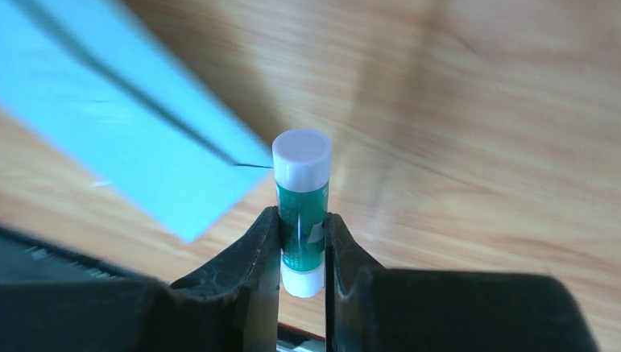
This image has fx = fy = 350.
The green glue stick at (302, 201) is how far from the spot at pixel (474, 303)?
approximately 3.4 inches

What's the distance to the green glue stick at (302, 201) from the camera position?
approximately 4.6 inches

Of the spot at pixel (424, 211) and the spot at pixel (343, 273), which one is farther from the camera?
the spot at pixel (424, 211)

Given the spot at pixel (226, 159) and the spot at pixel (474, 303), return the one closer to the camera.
the spot at pixel (474, 303)

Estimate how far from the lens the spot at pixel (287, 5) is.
approximately 5.5 inches

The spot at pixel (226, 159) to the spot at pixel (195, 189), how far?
approximately 1.5 inches

